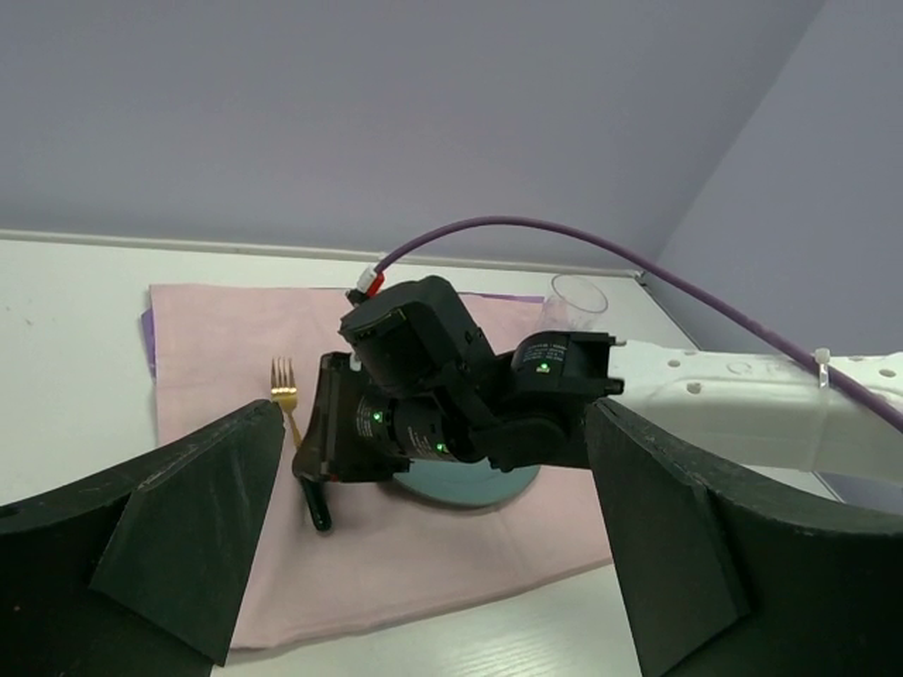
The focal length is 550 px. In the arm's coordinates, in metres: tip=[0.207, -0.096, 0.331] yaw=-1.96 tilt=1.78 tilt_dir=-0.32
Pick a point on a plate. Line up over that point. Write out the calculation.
Plate: at (462, 485)
Going straight down, the gripper lands: below the image
Gap right in the image ~ 0.117 m
Gap up in the image ~ 0.229 m
Image right, in the arm's axes = (cos(yaw), sin(yaw)) = (cos(-1.96), sin(-1.96)) = (-0.379, -0.925)
Image up, in the arm's axes = (-sin(yaw), cos(yaw)) = (0.925, -0.379)
Move = gap right * image right + gap up * image up = 0.117 * (-0.379, -0.925) + 0.229 * (0.925, -0.379) = (0.167, -0.195) m
Target = tip + move = (0.207, -0.096) + (0.167, -0.195) = (0.374, -0.291) m
Length of the move = sqrt(0.167**2 + (-0.195)**2) = 0.257 m
Lined up to begin with (within 0.02 m)? 0.257 >= 0.02, so no
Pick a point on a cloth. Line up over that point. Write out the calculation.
Cloth: at (402, 557)
Going straight down, the gripper lands: below the image
Gap right in the image ~ 0.065 m
Gap up in the image ~ 0.149 m
Image right, in the arm's axes = (cos(yaw), sin(yaw)) = (cos(-1.96), sin(-1.96)) = (-0.379, -0.925)
Image up, in the arm's axes = (-sin(yaw), cos(yaw)) = (0.925, -0.379)
Move = gap right * image right + gap up * image up = 0.065 * (-0.379, -0.925) + 0.149 * (0.925, -0.379) = (0.113, -0.117) m
Target = tip + move = (0.207, -0.096) + (0.113, -0.117) = (0.320, -0.213) m
Length of the move = sqrt(0.113**2 + (-0.117)**2) = 0.163 m
Lined up to begin with (within 0.02 m)? 0.163 >= 0.02, so no
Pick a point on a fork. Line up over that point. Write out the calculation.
Fork: at (284, 388)
Going straight down, the gripper lands: below the image
Gap right in the image ~ -0.071 m
Gap up in the image ~ 0.298 m
Image right, in the arm's axes = (cos(yaw), sin(yaw)) = (cos(-1.96), sin(-1.96)) = (-0.379, -0.925)
Image up, in the arm's axes = (-sin(yaw), cos(yaw)) = (0.925, -0.379)
Move = gap right * image right + gap up * image up = -0.071 * (-0.379, -0.925) + 0.298 * (0.925, -0.379) = (0.303, -0.047) m
Target = tip + move = (0.207, -0.096) + (0.303, -0.047) = (0.510, -0.143) m
Length of the move = sqrt(0.303**2 + (-0.047)**2) = 0.307 m
Lined up to begin with (within 0.02 m)? 0.307 >= 0.02, so no
